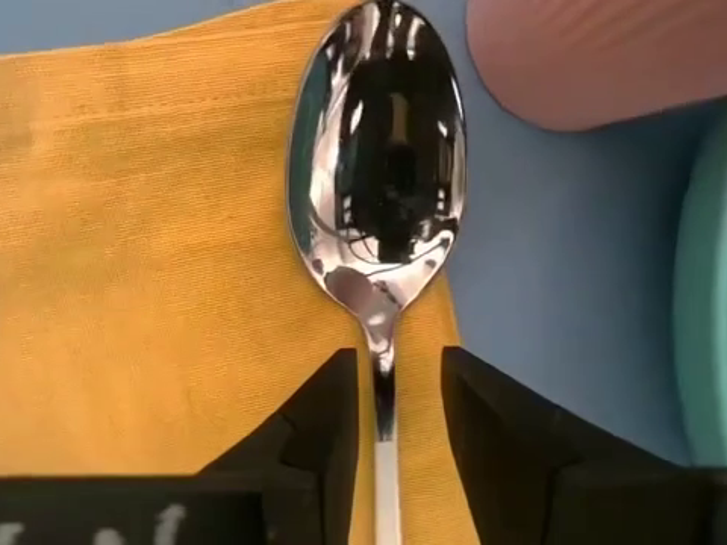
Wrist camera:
For the yellow napkin @ (91, 258) to come early in a sideways sweep across the picture, which side should the sweep start on, left or right?
a. right b. left
=> b
Which way should the gripper drift, right or left, to bump into the yellow napkin @ (91, 258)?
a. right b. left
=> b
